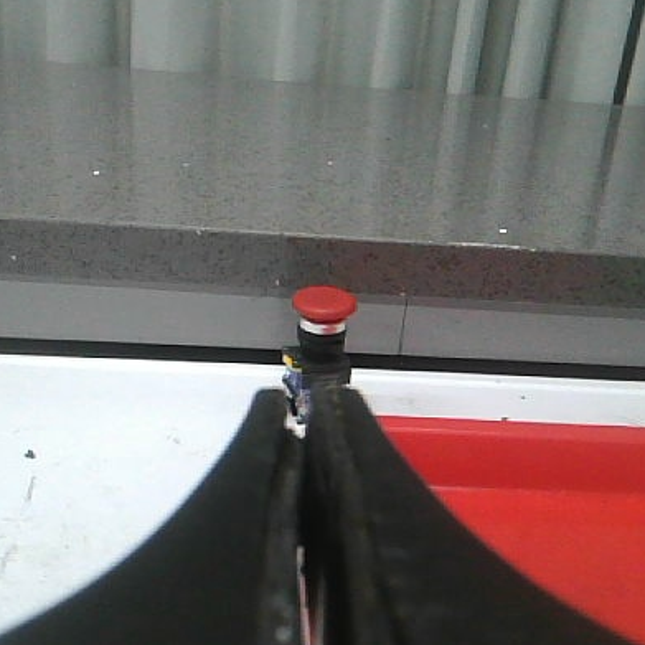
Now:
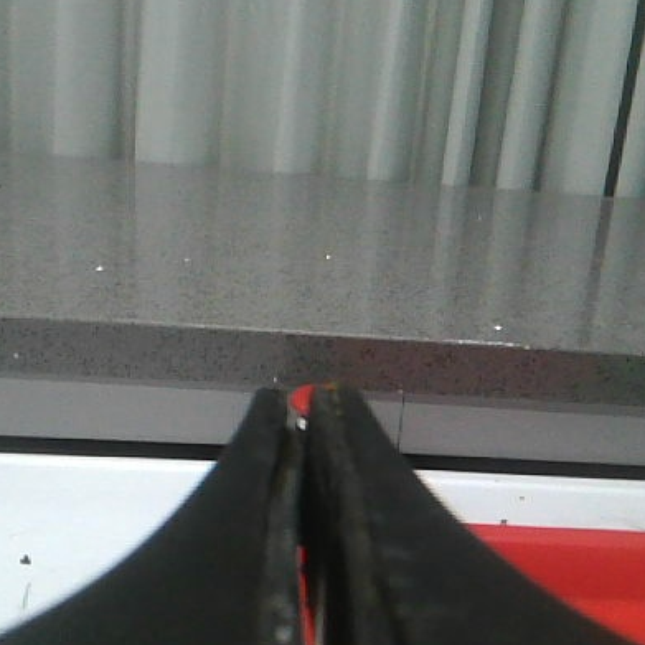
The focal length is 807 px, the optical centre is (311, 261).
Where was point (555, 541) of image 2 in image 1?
[556, 436]
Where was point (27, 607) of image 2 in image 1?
[31, 500]
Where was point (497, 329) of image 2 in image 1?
[502, 232]
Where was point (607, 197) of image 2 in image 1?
[616, 105]
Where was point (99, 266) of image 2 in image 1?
[96, 170]
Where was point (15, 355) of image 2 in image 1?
[13, 257]
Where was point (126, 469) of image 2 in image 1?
[128, 370]
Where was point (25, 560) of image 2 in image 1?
[29, 454]
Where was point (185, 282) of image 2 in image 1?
[184, 186]
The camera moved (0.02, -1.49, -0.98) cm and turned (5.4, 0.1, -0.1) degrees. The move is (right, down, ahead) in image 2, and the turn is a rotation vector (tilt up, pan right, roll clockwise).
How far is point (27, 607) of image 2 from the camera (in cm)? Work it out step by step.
Match in image 1: (31, 500)
Lens distortion: small
Without the rotation = (31, 500) rotated by (-5.4, -0.1, 0.1) degrees = (20, 585)
Disparity in y = 585 - 607 = -22 px
Pixels from centre = 585 - 261 = 324 px
Depth = (focal length × move down - pixels from centre × move ahead) / disparity = (807 × (-1.49) - 324 × (-0.98)) / (-22) = (-1202.43 - (-317.52)) / (-22) = -884.91 / (-22) = 40.2 cm
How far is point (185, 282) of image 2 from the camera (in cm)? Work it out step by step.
Match in image 1: (184, 186)
Lens distortion: small
Without the rotation = (184, 186) rotated by (-5.4, -0.1, 0.1) degrees = (183, 262)
Disparity in y = 262 - 282 = -20 px
Pixels from centre = 262 - 261 = 1 px
Depth = (focal length × move down - pixels from centre × move ahead) / disparity = (807 × (-1.49) - 1 × (-0.98)) / (-20) = (-1202.43 - (-0.98)) / (-20) = -1201.45 / (-20) = 60.1 cm
